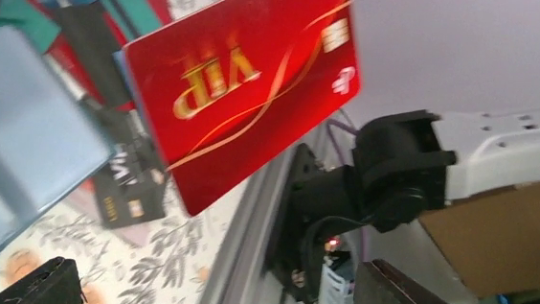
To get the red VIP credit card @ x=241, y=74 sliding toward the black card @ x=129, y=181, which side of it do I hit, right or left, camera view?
Right
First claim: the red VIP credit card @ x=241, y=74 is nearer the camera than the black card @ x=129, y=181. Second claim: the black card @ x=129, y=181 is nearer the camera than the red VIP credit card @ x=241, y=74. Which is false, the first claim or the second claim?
The second claim
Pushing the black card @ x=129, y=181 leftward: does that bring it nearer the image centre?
No
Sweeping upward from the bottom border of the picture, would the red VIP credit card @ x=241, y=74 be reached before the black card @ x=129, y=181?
No
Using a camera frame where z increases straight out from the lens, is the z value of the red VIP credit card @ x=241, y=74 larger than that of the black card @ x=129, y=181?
No
